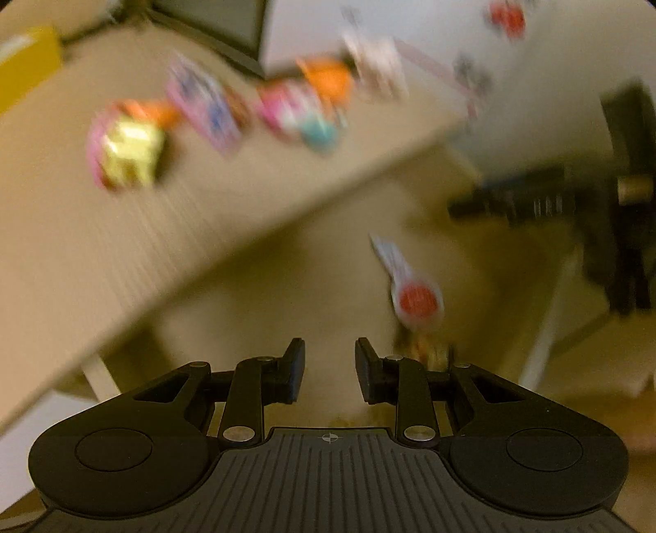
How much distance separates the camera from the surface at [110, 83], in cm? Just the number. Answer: 23.3
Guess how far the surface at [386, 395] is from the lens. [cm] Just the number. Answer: 9.8
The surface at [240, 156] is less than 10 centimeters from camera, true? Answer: No.
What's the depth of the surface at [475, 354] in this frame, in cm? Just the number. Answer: 29.3
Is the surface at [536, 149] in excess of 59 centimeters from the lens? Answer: No.
